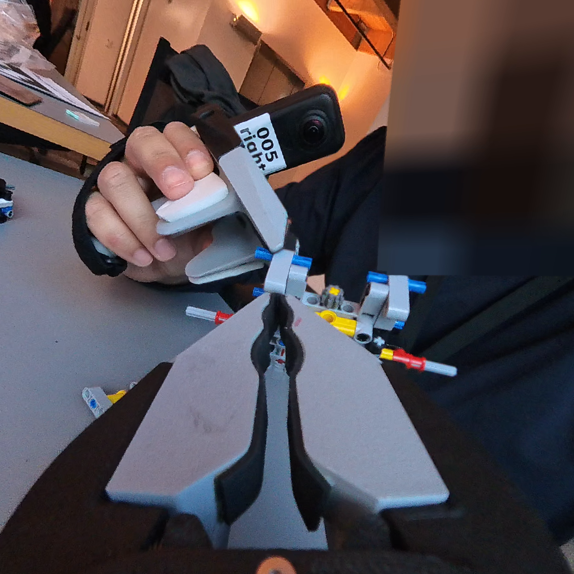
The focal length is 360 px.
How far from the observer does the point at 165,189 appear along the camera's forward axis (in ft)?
0.623

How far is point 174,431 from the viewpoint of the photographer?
7.2cm

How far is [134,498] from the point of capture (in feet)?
0.194

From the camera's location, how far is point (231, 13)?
5.305 meters

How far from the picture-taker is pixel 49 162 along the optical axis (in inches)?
24.47

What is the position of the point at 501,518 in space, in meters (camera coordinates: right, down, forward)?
(0.036, 0.040, 0.057)

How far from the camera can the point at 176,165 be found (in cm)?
19.4

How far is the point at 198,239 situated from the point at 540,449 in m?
0.309

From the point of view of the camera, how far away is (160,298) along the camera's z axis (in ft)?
1.193

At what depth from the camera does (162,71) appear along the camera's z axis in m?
1.323

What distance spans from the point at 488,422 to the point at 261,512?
8.22 inches

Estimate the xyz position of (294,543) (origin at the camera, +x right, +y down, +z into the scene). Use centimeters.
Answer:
(0.4, 14.4, 18.4)

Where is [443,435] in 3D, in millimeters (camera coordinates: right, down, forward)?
(33, 32, 73)

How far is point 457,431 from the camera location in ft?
0.243
